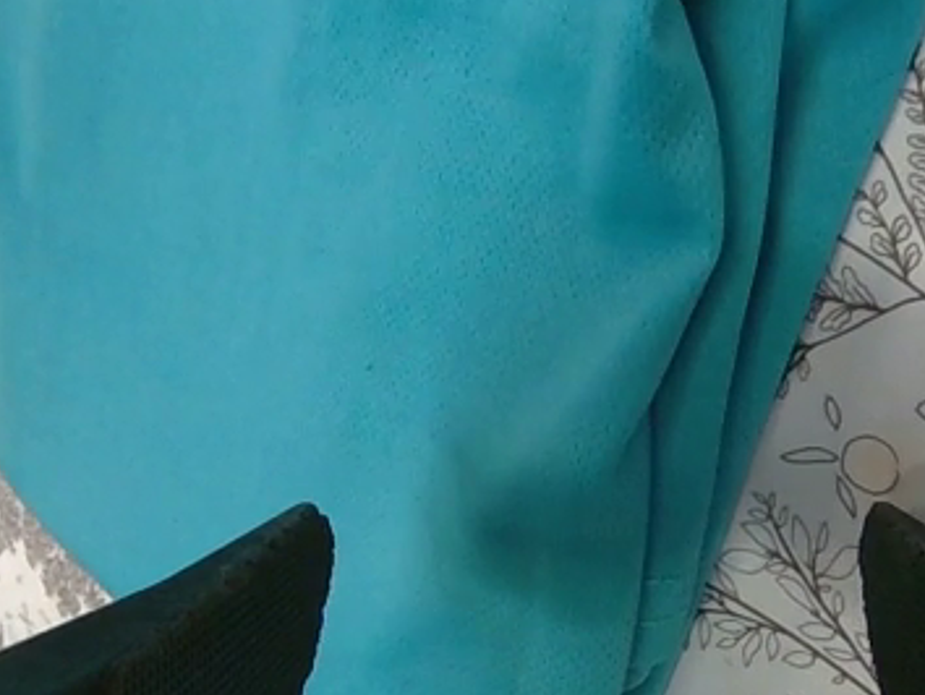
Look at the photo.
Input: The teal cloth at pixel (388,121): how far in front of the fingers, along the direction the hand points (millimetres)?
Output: 56 millimetres.
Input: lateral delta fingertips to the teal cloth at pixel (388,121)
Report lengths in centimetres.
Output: Left by 3.3 centimetres.
